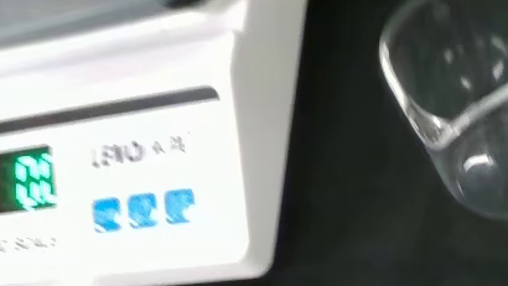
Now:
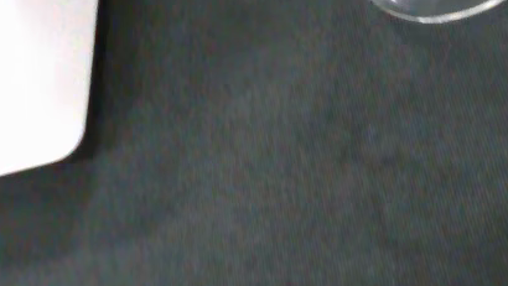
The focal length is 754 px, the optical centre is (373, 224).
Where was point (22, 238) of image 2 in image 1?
out of view
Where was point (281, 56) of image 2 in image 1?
[393, 223]
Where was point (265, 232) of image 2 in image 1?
out of view
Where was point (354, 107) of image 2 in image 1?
[434, 266]
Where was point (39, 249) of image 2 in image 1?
out of view
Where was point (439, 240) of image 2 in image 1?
out of view
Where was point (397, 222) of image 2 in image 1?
out of view
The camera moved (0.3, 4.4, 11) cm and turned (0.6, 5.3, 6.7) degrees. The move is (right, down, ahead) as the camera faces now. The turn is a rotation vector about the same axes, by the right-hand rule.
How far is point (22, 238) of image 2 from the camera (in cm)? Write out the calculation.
In image 1: out of view, so can't triangulate
Estimated depth: about 18.2 cm
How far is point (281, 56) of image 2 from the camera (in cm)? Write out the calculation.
In image 1: (393, 223)
Lens distortion: small
With the camera's turn undone = (393, 223) rotated by (-0.6, -5.3, -6.7) degrees = (324, 233)
Shift in y = 233 - 56 = 177 px
Pixels from centre = 233 - 224 = 9 px
Depth = (focal length * move down - pixels from centre * move ahead) / shift = (754 * 4.4 - 9 * 11) / 177 = (3317.6 - 99) / 177 = 3218.6 / 177 = 18.2 cm
